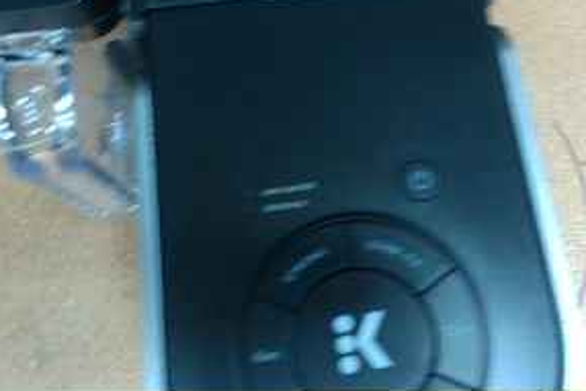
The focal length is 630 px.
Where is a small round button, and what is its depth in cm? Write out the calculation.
Position in the image: (363, 330)
Edge pixels: (298, 330), (429, 330)
Apparent span = 429 - 298 = 131 px
Real span: about 3.6 cm
Depth = focal length * real span / apparent span = 630 * 3.6 / 131 = 17.3 cm
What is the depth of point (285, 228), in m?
0.18
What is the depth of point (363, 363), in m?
0.17
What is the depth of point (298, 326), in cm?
17.4
